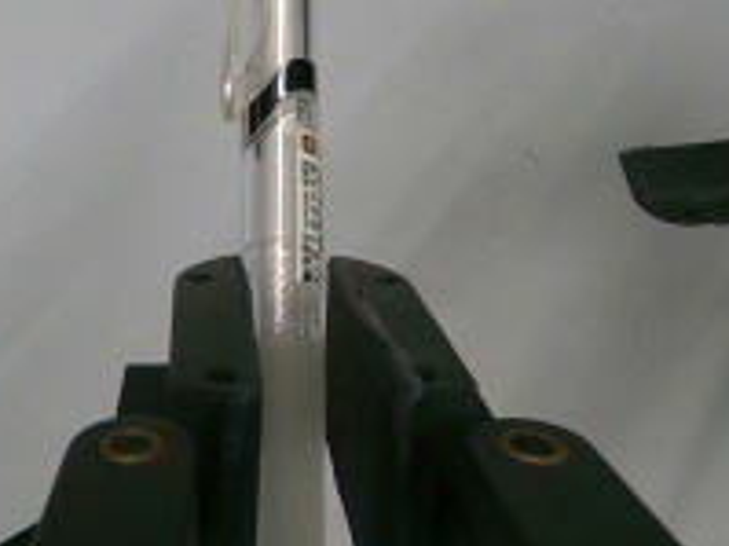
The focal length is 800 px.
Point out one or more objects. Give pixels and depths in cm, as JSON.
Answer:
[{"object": "pen", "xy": [287, 229], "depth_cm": 10.0}]

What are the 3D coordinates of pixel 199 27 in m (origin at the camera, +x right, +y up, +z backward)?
(-0.055, 0.081, -0.263)

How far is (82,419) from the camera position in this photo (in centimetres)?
19.7

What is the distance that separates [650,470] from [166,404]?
7.69 inches

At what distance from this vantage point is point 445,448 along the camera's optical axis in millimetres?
82

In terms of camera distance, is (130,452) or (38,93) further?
(38,93)

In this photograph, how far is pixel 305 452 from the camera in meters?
0.095

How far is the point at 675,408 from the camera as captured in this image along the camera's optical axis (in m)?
0.253

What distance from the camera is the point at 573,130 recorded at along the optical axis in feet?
0.954

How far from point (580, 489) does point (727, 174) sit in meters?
0.131

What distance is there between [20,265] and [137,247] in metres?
0.033

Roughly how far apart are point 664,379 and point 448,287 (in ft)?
0.234

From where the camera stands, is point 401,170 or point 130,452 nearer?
point 130,452

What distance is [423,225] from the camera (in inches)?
10.05

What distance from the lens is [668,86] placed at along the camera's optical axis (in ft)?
1.027

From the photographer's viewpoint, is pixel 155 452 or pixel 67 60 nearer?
pixel 155 452

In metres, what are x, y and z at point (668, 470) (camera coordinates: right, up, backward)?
(0.086, -0.058, -0.244)

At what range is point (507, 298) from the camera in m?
0.253
